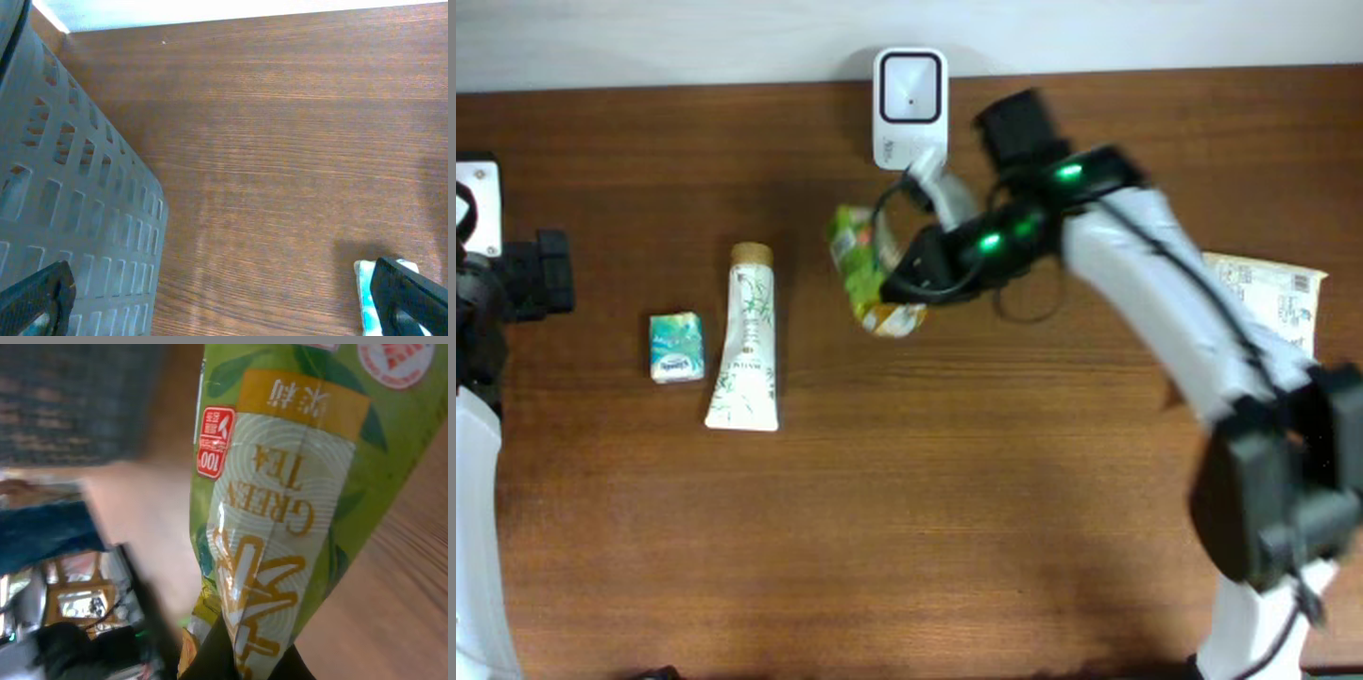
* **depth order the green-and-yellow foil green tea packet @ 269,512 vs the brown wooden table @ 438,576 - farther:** brown wooden table
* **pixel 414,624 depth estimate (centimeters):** 20.8
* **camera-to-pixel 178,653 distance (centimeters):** 45.0
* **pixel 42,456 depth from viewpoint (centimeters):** 47.5
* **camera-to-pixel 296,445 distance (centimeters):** 6.4
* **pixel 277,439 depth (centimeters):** 6.5
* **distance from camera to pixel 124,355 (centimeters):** 46.4
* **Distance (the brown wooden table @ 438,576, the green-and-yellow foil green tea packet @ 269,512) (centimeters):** 19.4
